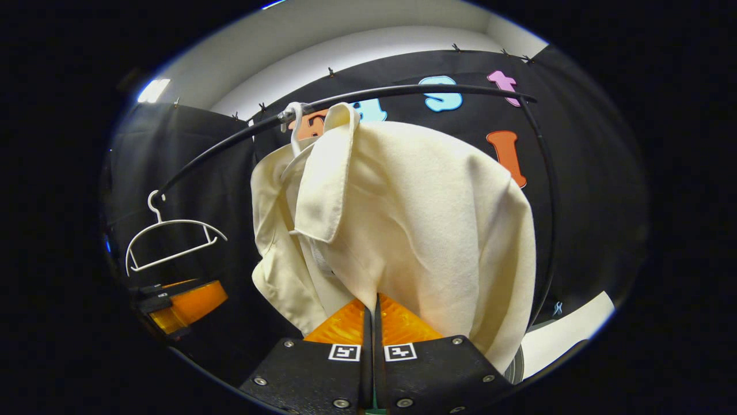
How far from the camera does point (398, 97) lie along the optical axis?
0.747 m

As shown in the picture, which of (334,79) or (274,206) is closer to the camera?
(274,206)

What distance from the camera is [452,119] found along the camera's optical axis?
0.691m

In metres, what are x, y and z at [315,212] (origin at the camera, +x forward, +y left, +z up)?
(0.124, 0.039, -0.001)

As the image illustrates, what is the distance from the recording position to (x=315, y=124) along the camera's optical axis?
2.981ft

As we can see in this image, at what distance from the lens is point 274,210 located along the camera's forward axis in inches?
10.02

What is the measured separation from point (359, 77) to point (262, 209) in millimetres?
1045

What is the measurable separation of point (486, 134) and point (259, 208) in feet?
2.983

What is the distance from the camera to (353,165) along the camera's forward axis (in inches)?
5.32

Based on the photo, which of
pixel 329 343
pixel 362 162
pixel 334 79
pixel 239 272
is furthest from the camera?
pixel 334 79

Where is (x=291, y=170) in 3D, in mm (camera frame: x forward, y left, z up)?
(231, 110, 65)

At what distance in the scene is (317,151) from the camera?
0.139 m

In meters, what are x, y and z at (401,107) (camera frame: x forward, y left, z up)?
(0.755, -0.146, 0.576)

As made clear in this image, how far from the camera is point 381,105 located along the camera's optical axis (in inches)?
30.83

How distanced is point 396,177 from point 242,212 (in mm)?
1066

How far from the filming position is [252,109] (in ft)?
3.404

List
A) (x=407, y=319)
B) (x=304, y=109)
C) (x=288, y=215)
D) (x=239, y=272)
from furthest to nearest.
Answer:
(x=239, y=272), (x=288, y=215), (x=304, y=109), (x=407, y=319)

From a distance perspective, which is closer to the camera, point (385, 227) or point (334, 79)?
point (385, 227)

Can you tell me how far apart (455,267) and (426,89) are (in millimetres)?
276

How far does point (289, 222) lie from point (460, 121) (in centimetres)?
83.8

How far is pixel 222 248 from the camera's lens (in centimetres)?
68.8

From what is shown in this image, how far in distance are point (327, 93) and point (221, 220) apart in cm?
101.3

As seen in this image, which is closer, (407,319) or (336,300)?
(407,319)
